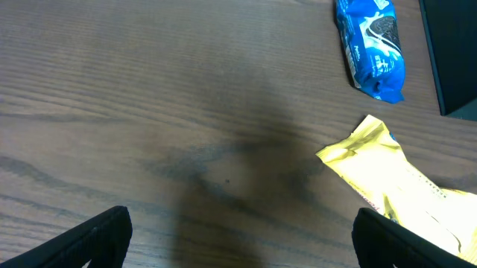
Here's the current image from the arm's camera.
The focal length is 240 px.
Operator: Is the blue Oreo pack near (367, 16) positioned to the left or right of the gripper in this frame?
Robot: right
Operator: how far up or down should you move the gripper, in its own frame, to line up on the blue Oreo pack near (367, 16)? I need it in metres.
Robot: up by 0.073
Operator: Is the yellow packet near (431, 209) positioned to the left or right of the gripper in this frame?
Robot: right
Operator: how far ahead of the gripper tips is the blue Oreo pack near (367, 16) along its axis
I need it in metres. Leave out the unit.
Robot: 0.192
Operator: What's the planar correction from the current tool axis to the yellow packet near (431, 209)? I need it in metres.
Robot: right by 0.134 / down by 0.048
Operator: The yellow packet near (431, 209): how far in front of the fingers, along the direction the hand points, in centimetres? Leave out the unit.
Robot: 5.6
